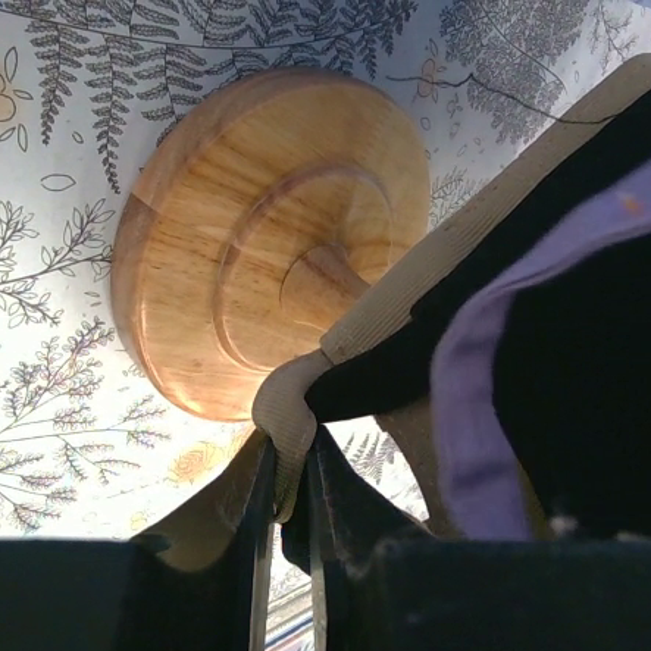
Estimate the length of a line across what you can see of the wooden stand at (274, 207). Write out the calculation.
Real span ≈ 13.9 cm
Opposite edges: (133, 356), (382, 94)
Span in the image = sqrt((382 - 133)^2 + (356 - 94)^2) = 361 px
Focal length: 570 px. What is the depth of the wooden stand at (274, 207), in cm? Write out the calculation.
Depth = focal length * real span / span in the image = 570 * 13.9 / 361 = 21.9 cm
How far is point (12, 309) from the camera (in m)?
0.192
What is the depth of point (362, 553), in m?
0.070
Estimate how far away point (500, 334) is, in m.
0.145
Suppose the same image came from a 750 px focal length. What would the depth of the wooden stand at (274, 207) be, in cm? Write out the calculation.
Depth = focal length * real span / span in the image = 750 * 13.9 / 361 = 28.9 cm
